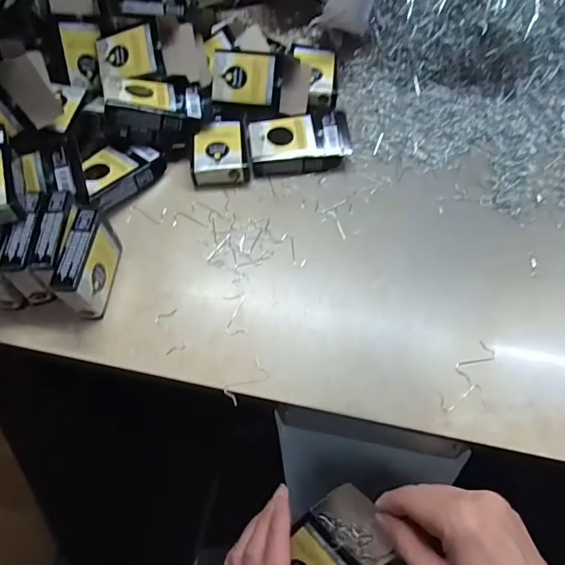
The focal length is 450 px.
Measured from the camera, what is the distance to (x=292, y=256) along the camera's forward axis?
0.400 metres

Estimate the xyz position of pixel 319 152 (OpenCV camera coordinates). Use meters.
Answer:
(0.036, -0.127, 0.436)

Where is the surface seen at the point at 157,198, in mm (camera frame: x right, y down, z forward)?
(-121, -81, 430)

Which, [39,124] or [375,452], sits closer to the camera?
[375,452]

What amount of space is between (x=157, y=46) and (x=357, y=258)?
282 millimetres

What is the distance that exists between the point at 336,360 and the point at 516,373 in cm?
13.9

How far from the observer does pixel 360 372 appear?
0.352 meters

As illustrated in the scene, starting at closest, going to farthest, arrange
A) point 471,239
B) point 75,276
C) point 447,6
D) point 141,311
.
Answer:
point 75,276 < point 141,311 < point 471,239 < point 447,6

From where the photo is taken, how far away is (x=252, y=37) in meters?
0.486

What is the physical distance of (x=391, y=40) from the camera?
0.506 meters

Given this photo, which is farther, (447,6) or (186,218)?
(447,6)

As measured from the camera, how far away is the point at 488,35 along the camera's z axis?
456mm

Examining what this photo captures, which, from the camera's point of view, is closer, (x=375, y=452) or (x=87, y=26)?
(x=375, y=452)

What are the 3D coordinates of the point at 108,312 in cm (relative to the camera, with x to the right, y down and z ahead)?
(-14.5, 2.5, 37.1)

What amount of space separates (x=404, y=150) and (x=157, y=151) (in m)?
0.248

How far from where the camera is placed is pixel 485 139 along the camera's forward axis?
46.2cm

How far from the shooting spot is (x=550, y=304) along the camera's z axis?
0.378m

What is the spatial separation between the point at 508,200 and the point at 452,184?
5.4cm

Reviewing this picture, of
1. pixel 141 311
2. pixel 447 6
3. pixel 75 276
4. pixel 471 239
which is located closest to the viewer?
pixel 75 276

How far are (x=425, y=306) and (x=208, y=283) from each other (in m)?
0.187

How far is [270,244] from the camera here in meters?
0.406

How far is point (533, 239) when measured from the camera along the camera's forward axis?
410 millimetres

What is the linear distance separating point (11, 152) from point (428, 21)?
1.401 feet
